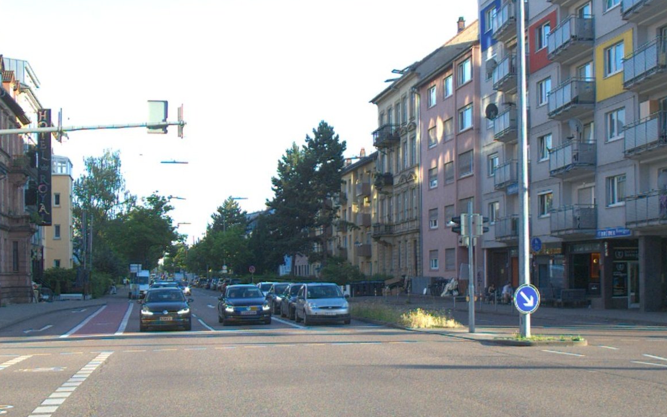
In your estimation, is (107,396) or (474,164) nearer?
(107,396)

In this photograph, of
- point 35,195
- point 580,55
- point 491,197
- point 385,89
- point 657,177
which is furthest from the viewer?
point 385,89

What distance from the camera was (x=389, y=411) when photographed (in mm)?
9366

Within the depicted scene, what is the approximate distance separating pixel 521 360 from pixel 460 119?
4863 cm

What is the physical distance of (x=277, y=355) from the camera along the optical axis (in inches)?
619

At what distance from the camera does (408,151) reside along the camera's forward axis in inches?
2905

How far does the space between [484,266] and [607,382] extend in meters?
46.8

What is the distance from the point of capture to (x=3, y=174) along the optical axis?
62.1m

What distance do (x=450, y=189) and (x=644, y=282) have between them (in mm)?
23777

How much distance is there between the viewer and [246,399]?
402 inches

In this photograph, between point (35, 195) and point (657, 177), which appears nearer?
point (657, 177)

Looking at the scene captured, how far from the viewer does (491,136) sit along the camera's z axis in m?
54.5

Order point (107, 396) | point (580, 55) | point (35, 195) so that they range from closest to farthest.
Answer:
1. point (107, 396)
2. point (580, 55)
3. point (35, 195)

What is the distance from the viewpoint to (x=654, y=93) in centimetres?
3954

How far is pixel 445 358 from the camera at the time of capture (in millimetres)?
14662

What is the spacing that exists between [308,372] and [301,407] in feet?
10.9

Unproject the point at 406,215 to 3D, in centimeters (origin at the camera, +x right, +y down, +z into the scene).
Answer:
(574, 51, 7330)

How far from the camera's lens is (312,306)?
107 ft

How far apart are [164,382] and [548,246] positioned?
38373mm

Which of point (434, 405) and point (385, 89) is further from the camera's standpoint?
point (385, 89)

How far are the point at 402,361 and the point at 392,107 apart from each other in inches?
2593

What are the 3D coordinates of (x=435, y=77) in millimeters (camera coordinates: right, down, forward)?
(7307, -8907, 66966)

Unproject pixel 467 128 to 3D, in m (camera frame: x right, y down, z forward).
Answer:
(8.50, -4.82, 59.01)
